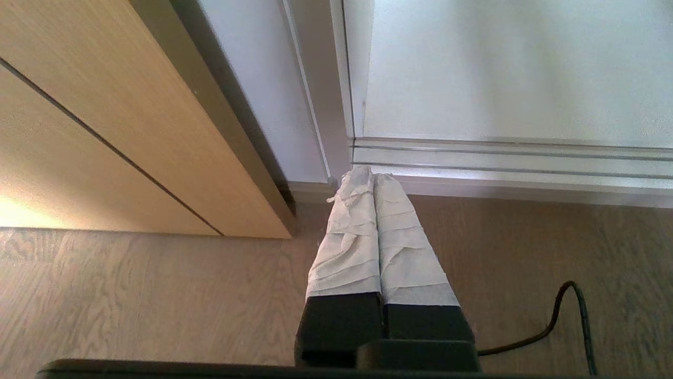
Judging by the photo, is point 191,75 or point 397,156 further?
point 397,156

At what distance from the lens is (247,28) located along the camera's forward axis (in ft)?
1.245

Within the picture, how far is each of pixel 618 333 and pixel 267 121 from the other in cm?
72.7

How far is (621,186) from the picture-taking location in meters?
0.677

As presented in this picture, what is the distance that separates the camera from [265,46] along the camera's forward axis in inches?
15.83

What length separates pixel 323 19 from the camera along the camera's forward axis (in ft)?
1.239

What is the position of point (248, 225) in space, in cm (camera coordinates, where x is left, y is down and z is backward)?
(16.8, 6.1, -66.4)

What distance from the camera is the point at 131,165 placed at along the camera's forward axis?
45.8cm

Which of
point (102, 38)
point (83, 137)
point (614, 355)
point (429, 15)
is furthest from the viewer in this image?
point (429, 15)

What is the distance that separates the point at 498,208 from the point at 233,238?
0.578 m

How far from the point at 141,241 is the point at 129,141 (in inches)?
17.11

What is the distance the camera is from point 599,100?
74.2 centimetres

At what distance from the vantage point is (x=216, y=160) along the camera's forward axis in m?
0.431

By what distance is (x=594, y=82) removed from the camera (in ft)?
2.491

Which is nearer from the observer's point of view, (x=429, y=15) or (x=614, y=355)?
(x=614, y=355)

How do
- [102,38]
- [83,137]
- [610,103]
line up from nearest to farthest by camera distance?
[102,38] < [83,137] < [610,103]

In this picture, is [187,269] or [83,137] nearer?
[83,137]

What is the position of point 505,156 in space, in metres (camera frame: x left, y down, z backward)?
(-0.353, -0.079, -0.700)

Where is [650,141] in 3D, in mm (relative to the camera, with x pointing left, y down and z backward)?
(-660, -110, -699)

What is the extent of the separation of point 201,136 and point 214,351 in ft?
1.506

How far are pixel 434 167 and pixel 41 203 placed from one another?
75.9 centimetres

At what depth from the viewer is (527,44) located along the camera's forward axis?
81.2 cm

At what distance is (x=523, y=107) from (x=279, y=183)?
564mm
